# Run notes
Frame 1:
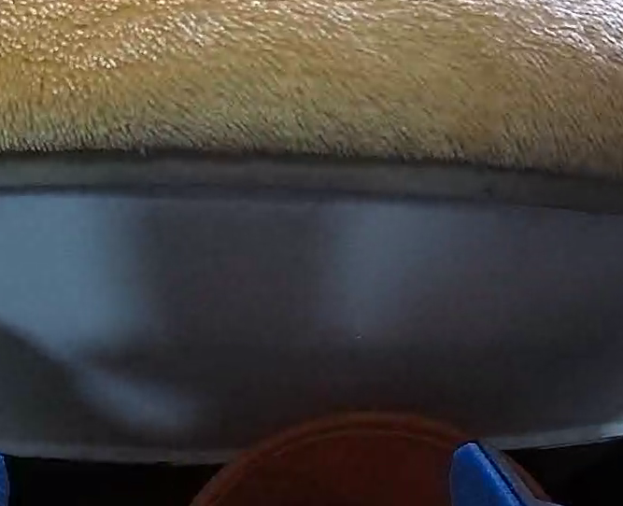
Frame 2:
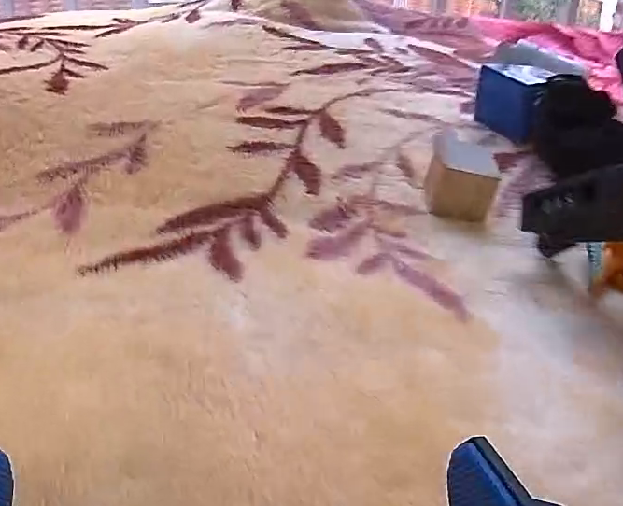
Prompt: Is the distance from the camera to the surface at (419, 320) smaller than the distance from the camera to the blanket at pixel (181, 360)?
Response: no

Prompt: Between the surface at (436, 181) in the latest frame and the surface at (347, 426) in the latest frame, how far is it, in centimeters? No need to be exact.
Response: 19 cm

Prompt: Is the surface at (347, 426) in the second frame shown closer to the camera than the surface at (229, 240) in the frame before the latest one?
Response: yes

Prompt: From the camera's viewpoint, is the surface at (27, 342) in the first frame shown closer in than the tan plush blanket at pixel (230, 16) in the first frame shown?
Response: no

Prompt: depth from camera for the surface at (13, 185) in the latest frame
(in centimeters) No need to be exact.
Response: 30 cm

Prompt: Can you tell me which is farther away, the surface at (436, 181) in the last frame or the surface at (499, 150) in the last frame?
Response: the surface at (499, 150) in the last frame

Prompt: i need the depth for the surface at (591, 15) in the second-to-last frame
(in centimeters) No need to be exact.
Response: 15 cm

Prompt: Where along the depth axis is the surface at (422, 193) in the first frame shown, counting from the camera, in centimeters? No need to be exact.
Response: 20 cm

